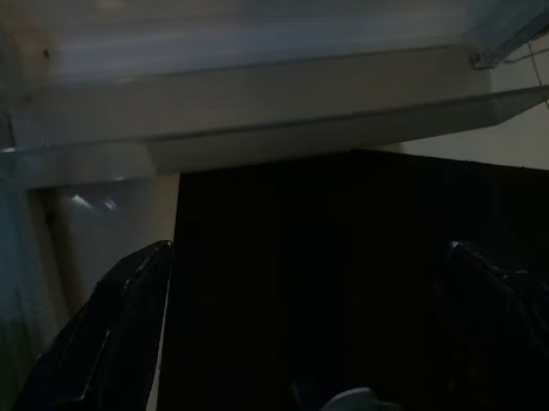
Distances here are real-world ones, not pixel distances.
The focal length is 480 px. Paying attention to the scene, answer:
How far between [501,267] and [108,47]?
1.232 ft

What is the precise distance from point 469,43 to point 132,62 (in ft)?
1.069

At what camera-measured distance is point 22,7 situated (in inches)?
13.18

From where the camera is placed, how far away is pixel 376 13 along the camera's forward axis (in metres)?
0.431

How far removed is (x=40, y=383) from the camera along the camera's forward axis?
71 mm

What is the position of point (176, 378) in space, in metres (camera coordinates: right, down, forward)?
(-0.131, 0.232, 0.647)

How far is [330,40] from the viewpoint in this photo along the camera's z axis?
1.438 ft

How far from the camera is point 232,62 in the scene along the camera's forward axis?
420 millimetres

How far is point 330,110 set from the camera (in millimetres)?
434

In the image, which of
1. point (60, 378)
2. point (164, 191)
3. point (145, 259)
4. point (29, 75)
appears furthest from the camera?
point (164, 191)

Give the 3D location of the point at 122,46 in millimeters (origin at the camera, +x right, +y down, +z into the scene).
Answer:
(-124, -132, 391)

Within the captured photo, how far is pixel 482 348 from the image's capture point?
0.094 meters

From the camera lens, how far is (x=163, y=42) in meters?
0.398

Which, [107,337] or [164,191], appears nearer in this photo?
[107,337]

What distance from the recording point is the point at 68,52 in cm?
38.5

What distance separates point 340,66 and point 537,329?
39.6 centimetres

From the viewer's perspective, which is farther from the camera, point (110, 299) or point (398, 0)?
point (398, 0)

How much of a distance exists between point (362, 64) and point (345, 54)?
0.061ft

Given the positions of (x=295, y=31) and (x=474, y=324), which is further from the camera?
(x=295, y=31)

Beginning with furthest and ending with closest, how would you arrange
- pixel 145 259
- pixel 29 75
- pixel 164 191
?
pixel 164 191
pixel 29 75
pixel 145 259

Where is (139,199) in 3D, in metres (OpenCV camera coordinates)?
(-0.194, -0.010, 0.698)

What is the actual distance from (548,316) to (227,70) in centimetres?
37.8

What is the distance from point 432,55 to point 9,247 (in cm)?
51.2
